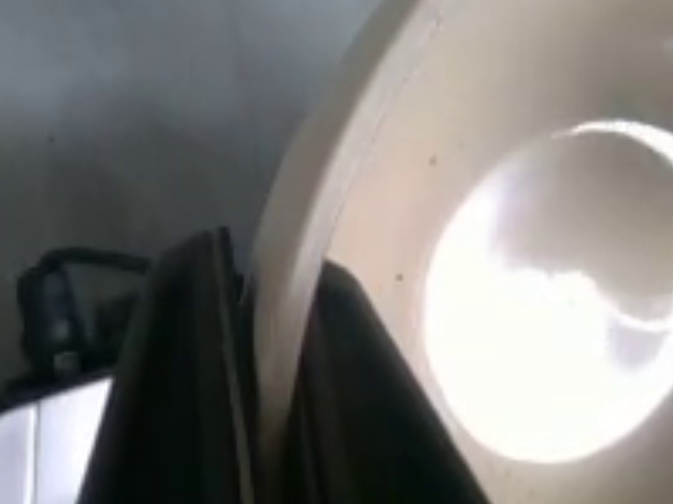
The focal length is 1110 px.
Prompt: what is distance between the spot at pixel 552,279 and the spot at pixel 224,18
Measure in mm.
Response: 540

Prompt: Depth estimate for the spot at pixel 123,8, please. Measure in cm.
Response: 65.9

